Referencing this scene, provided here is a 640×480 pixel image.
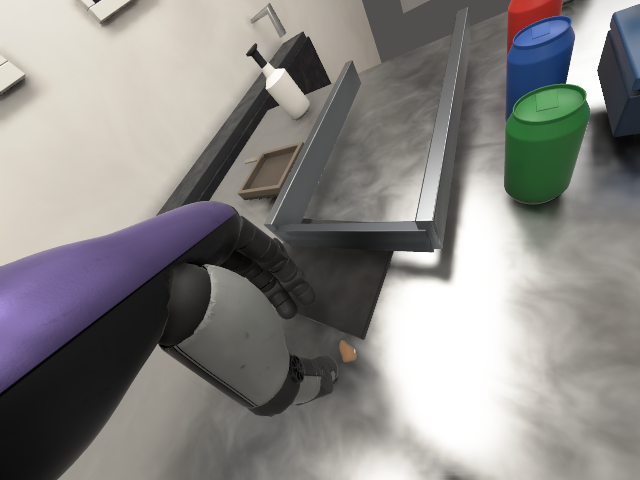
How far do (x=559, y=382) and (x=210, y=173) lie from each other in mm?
887

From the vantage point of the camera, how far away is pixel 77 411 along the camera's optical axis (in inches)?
2.71

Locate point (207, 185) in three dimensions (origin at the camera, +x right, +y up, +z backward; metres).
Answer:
(-0.362, 0.175, -0.805)

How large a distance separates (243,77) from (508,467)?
1.315 meters

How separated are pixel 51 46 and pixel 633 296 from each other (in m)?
1.126

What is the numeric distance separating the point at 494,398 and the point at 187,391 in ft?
1.320

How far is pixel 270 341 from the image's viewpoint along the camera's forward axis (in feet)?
0.449

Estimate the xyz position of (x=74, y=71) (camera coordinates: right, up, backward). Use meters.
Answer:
(-0.634, 0.435, -0.647)

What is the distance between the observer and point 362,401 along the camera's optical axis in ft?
0.848

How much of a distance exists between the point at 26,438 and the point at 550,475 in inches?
11.24

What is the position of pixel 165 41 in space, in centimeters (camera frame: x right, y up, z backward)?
(-50.5, 64.8, -81.8)

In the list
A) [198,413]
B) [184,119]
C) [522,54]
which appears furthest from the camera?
[184,119]

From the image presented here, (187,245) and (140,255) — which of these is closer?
(140,255)

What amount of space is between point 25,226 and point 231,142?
569 millimetres

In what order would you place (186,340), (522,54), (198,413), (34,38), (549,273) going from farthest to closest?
(34,38) → (198,413) → (522,54) → (549,273) → (186,340)

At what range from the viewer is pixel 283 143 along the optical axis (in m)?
0.689

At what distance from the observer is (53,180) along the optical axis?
0.620 m

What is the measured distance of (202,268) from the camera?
13.2 cm

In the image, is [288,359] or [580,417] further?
[580,417]

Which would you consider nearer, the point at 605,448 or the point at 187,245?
the point at 187,245

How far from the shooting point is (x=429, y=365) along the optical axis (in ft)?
0.808

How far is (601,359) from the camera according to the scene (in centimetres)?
19.3

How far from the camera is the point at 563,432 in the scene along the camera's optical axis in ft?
0.601
